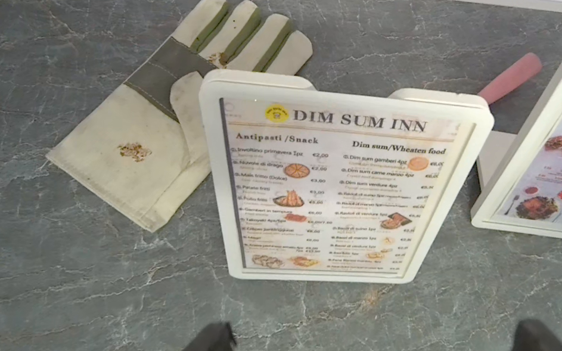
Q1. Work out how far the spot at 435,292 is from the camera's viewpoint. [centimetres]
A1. I'd say 38 centimetres.

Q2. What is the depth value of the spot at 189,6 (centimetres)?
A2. Close to 50 centimetres.

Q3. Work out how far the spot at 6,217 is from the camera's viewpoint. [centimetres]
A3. Roughly 42 centimetres.

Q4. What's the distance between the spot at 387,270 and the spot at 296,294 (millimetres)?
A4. Estimated: 86 millimetres.

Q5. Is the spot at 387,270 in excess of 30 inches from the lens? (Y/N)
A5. N

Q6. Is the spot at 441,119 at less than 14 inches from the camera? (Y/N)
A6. Y

